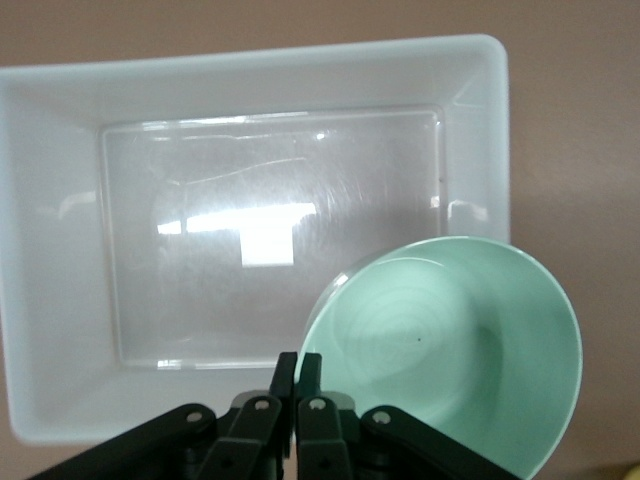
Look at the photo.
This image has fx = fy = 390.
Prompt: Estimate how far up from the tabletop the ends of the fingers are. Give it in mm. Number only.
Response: 172

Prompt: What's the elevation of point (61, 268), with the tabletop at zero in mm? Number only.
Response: 50

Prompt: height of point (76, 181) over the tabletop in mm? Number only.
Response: 28

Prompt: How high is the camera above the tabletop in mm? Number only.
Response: 331

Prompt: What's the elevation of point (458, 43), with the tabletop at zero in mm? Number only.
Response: 100

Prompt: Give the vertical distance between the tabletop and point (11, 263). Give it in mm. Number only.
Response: 90

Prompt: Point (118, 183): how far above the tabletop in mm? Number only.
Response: 0

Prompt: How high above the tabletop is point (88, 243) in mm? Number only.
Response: 19

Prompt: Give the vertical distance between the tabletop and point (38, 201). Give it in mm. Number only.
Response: 65

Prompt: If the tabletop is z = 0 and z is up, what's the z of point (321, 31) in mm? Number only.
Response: 0

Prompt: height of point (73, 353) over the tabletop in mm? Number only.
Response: 46

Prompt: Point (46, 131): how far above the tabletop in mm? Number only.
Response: 55

